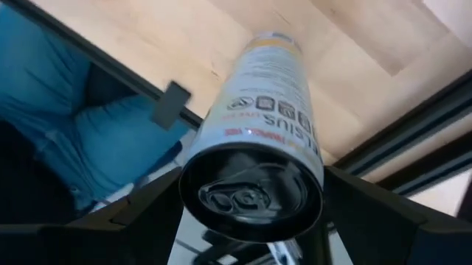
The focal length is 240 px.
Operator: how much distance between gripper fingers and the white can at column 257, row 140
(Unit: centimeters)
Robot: 3.2
